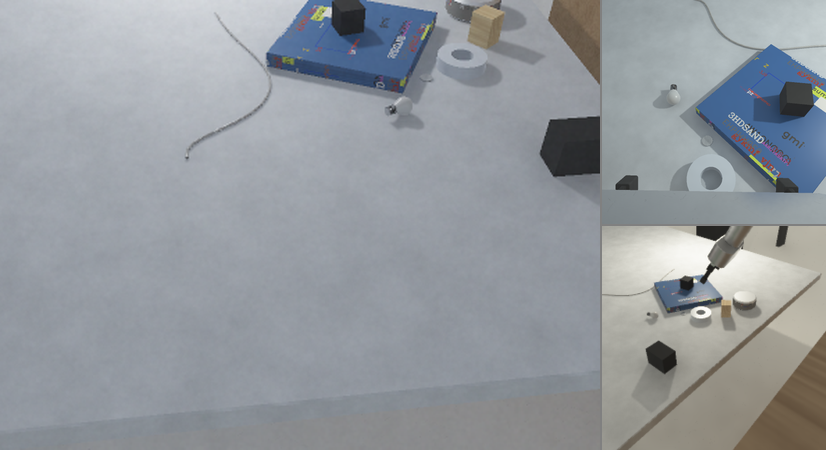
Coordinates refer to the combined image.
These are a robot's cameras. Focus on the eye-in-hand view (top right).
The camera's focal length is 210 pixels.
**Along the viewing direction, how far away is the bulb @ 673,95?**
35cm, roughly.

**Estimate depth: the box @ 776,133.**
About 32cm.

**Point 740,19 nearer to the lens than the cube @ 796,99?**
No.

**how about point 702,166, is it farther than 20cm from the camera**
Yes.

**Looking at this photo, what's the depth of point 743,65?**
I'd estimate 41cm.

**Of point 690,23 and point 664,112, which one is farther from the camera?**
Point 690,23 is further.

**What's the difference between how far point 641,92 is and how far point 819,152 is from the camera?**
Looks like 8cm.

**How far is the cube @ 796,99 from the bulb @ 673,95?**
Around 20cm.

